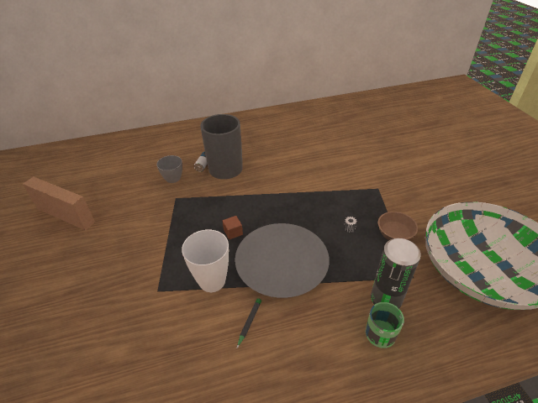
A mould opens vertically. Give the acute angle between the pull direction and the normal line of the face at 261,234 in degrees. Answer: Approx. 25°
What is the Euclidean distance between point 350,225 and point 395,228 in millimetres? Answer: Approx. 98 mm
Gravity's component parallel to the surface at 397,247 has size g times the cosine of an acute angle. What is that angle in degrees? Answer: Approx. 90°
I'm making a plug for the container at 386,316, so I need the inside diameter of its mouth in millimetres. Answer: Approx. 46 mm
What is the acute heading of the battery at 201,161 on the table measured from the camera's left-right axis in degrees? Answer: Approx. 75°
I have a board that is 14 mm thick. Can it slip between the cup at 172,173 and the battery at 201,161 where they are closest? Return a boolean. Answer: True
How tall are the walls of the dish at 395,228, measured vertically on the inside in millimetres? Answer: Approx. 18 mm
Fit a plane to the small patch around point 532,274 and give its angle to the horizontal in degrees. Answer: Approx. 29°
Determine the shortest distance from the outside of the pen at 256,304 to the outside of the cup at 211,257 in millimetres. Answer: Approx. 65 mm
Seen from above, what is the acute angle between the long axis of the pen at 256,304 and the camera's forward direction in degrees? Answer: Approx. 22°
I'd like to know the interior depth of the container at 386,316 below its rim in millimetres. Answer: Approx. 50 mm
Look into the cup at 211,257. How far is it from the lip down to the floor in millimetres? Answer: Approx. 94 mm
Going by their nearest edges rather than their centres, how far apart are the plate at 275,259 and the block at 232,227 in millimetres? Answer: Approx. 16 mm
